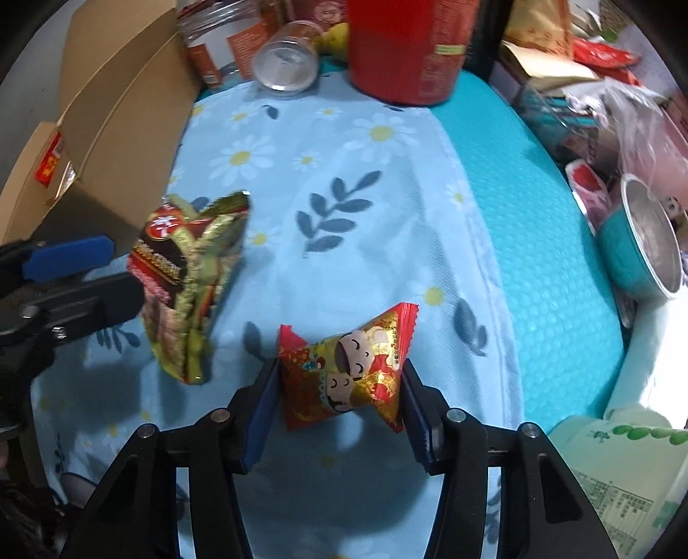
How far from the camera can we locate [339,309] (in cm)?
13.2

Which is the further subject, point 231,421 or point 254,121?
point 254,121

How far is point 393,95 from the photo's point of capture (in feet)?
0.550

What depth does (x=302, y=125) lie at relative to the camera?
174mm

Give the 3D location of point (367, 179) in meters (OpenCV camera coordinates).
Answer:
(0.018, -0.070, 0.152)

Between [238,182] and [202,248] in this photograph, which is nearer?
[202,248]

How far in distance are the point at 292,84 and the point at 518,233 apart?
0.720ft

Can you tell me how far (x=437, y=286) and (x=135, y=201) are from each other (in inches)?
7.73

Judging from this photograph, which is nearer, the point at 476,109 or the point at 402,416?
the point at 402,416

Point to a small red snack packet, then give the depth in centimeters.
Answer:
[344,369], 9.0 centimeters

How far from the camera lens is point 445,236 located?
0.133m

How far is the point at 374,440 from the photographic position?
113mm

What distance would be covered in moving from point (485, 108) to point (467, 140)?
0.211 ft

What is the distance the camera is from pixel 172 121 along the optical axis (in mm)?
166

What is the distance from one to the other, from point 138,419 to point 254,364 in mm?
100

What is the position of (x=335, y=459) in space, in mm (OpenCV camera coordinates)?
(-2, 82, 112)

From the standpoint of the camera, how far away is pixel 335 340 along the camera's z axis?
0.318ft

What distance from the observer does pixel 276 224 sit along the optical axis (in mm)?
149
